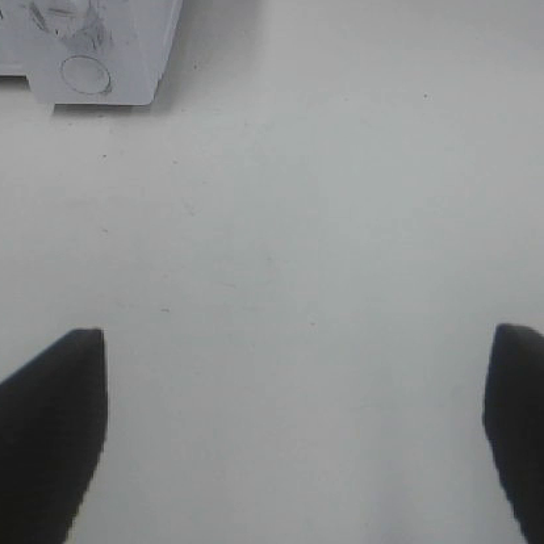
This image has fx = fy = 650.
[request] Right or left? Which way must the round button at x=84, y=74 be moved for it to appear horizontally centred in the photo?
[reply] right
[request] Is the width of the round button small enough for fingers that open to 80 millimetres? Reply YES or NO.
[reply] YES
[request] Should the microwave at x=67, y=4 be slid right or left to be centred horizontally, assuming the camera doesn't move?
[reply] right
